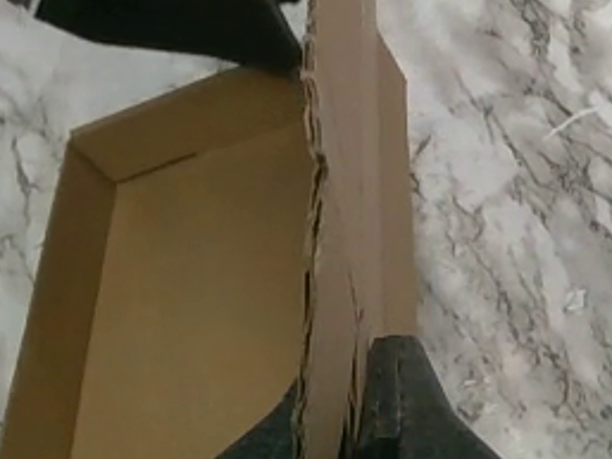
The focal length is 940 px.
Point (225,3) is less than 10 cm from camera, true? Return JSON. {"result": false}
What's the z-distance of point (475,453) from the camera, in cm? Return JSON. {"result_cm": 9.3}
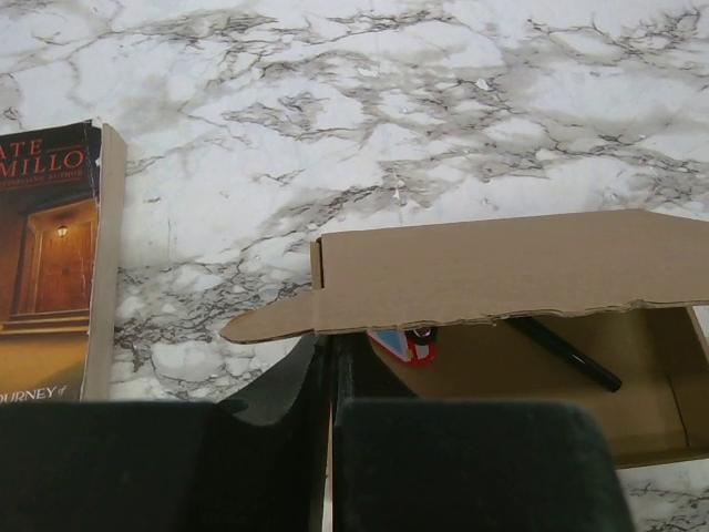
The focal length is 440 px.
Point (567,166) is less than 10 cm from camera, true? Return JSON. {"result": false}
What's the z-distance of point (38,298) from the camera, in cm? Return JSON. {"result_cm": 23.5}
